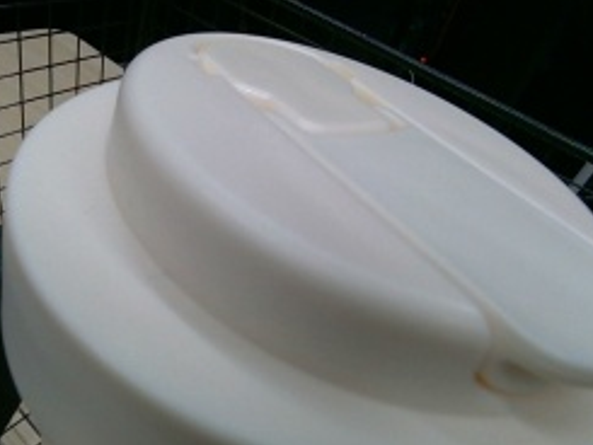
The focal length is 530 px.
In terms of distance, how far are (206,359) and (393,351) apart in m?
0.018

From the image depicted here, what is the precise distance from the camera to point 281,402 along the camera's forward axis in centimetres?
4.9

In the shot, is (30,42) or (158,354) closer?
(158,354)

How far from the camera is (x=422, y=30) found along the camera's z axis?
1.540 m

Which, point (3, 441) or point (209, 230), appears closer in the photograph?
point (209, 230)

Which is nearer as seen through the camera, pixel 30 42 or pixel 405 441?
pixel 405 441

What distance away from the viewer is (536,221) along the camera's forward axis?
0.242 ft

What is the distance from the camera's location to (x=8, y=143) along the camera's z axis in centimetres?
33.2

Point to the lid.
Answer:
(313, 235)

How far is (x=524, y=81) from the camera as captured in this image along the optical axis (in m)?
1.366

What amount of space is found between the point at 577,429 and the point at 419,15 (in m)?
1.616

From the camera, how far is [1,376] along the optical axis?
2.83 inches

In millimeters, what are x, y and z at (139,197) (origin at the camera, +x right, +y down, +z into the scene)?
(-18, -3, 59)

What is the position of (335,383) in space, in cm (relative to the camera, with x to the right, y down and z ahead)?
(0.4, 1.6, 5.3)

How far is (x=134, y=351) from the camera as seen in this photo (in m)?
0.049

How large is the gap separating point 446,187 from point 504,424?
30mm

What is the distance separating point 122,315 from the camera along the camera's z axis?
0.051 metres

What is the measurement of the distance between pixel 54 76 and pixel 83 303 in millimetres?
418
